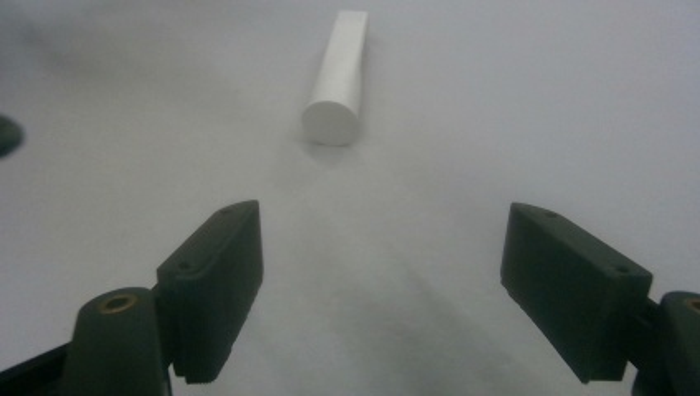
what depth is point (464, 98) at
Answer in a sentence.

Its depth is about 19.4 cm.

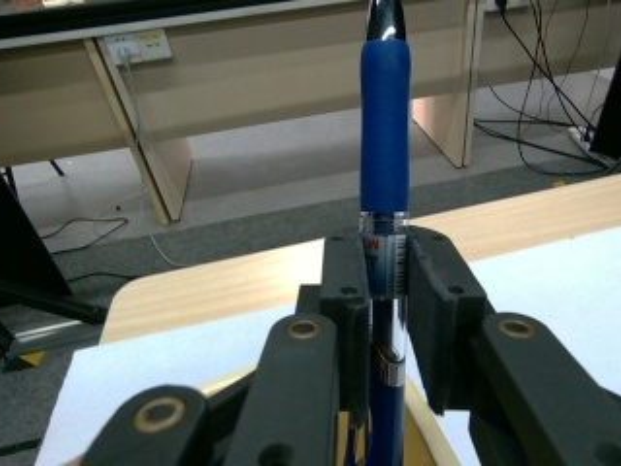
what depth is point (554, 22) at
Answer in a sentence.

Its depth is about 137.1 cm.

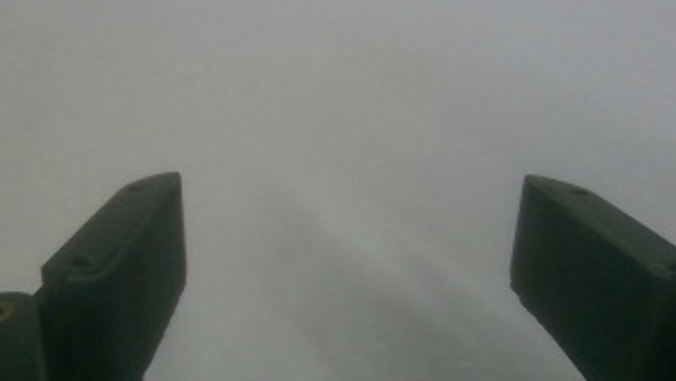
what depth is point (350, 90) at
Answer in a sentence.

Its depth is about 16.9 cm.

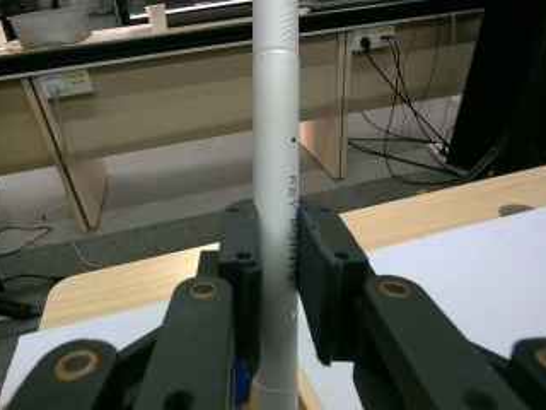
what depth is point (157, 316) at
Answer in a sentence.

Its depth is about 33.1 cm.

